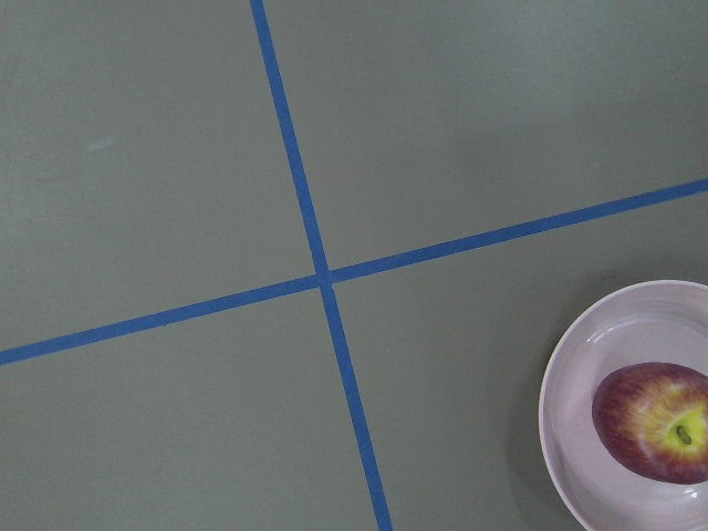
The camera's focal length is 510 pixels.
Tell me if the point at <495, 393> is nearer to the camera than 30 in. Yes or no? yes
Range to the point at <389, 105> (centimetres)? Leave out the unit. 41.0
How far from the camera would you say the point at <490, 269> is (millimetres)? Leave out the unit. 397
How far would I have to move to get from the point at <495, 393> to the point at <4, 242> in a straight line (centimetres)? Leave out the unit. 38.6
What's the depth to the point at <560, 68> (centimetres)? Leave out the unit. 41.8
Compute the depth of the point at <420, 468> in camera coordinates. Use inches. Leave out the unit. 14.9
